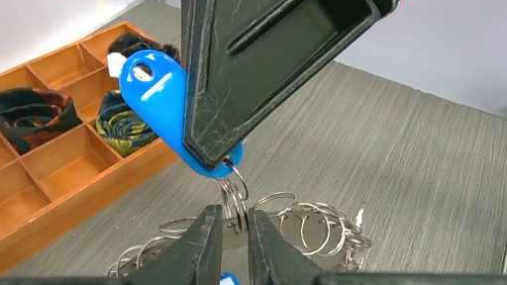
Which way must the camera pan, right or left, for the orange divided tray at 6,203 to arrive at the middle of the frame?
left
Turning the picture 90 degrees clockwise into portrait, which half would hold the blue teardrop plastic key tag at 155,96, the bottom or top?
top
